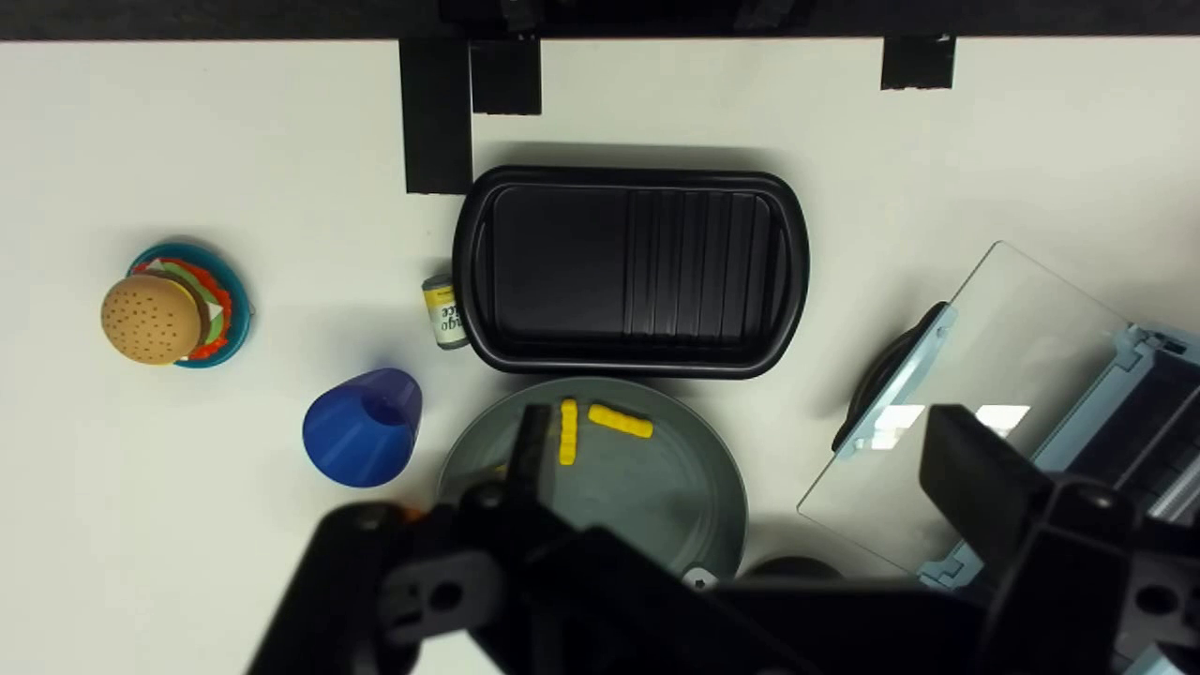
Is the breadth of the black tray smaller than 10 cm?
No.
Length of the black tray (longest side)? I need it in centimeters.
25.9
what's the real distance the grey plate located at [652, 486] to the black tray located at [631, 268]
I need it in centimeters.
18.7
